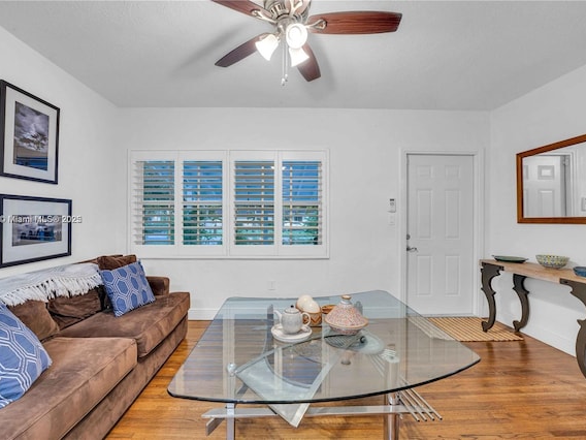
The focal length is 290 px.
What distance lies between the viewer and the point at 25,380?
1.21m

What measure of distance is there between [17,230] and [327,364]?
7.72 feet

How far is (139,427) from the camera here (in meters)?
1.66

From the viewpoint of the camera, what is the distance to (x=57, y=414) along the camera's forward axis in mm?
1150

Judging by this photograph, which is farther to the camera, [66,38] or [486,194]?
[486,194]

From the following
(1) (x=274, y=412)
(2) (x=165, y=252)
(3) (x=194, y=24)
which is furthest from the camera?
(2) (x=165, y=252)

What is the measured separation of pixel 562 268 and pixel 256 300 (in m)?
2.76

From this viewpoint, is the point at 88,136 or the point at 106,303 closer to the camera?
the point at 106,303

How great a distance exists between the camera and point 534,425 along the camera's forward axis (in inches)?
70.7

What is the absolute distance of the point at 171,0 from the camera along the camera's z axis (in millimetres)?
1730

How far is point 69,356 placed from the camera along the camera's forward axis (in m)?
1.52

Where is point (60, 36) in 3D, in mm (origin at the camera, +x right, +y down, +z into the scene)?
(-1715, -1346, 2036)

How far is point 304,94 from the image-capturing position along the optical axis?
10.1 feet

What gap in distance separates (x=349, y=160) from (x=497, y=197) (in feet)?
5.97

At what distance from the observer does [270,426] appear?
170cm

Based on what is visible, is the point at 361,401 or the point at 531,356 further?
the point at 531,356

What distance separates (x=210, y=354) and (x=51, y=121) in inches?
94.7

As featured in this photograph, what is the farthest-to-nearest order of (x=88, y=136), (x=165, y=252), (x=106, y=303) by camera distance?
(x=165, y=252) > (x=88, y=136) > (x=106, y=303)

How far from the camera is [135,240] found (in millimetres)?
3368

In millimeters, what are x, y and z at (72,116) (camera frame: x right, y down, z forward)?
(-2095, -984, 2633)

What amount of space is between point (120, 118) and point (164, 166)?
0.79 metres

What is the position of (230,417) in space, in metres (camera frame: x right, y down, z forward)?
(-0.30, 0.94, 1.35)

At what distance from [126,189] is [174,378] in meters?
2.78
